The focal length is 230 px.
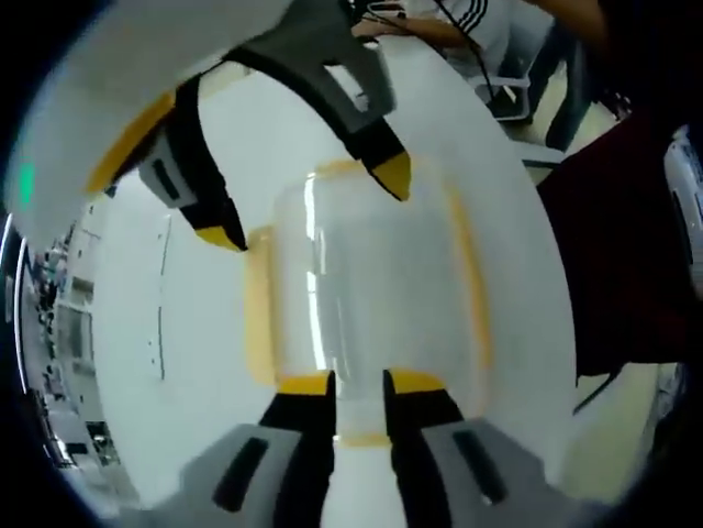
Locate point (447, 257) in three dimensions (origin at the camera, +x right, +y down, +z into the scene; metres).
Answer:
(0.087, -0.005, 0.210)

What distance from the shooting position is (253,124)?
13.07 inches

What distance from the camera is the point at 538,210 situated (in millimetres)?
199

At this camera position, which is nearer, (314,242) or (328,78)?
(328,78)

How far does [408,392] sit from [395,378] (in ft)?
0.042

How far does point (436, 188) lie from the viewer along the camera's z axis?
0.230 metres

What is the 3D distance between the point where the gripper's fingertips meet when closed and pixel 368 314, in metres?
0.088

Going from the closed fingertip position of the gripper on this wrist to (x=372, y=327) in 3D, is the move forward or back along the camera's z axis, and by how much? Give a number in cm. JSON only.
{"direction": "forward", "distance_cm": 8.3}

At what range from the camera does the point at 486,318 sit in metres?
0.187

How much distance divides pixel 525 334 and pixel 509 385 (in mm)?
52

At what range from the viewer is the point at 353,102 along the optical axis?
7.2cm

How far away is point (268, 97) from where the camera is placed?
0.353 metres

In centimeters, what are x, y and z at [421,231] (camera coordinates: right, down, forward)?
(6.4, -3.1, 22.1)

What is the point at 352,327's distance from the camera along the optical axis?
211 mm

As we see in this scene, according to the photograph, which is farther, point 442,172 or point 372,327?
point 442,172

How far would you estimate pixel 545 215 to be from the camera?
19.7cm

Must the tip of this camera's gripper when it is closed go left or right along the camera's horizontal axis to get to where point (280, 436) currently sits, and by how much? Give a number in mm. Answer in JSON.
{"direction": "left", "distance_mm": 20}

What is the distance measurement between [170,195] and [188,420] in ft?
1.112

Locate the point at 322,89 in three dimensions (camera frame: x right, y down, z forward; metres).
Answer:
(-0.012, -0.061, 0.064)

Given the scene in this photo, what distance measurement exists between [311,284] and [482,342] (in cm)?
17.7

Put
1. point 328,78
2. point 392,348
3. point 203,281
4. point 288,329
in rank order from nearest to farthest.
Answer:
point 328,78, point 392,348, point 288,329, point 203,281

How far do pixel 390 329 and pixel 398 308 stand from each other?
0.067ft

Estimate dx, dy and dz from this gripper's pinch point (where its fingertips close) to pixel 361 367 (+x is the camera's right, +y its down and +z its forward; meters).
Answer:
(0.008, 0.046, 0.075)

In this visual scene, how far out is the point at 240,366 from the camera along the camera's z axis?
0.730 feet

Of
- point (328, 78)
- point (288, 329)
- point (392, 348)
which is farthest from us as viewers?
point (288, 329)

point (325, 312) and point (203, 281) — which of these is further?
point (203, 281)

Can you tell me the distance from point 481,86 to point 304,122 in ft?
2.390
